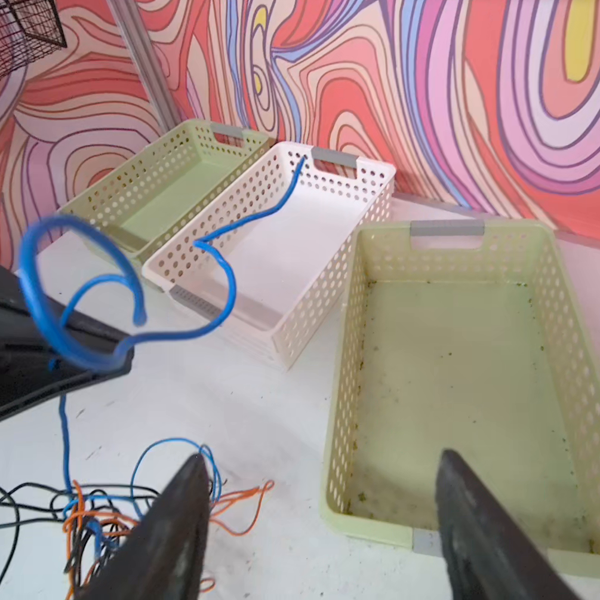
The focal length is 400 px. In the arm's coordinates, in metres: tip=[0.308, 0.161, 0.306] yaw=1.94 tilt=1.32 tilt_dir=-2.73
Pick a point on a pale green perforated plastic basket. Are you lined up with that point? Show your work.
Pale green perforated plastic basket: at (467, 360)
Spot straight below the gripper: below the picture
Gap right in the picture: about 0.121 m
Gap up in the picture: about 0.200 m
Picture right, in the arm's axes = (cos(yaw), sin(yaw)) = (cos(1.94), sin(1.94)) = (-0.361, 0.933)
Picture up, in the arm's axes = (-sin(yaw), cos(yaw)) = (-0.933, -0.361)
Move = gap right * picture right + gap up * picture up = 0.121 * (-0.361, 0.933) + 0.200 * (-0.933, -0.361) = (-0.230, 0.041) m
Goal = tip + move = (0.308, 0.161) + (-0.230, 0.041) = (0.078, 0.202) m
Distance to move = sqrt((-0.230)^2 + 0.041^2) = 0.234 m
Lined up (within 0.02 m)? 0.234 >= 0.02, so no
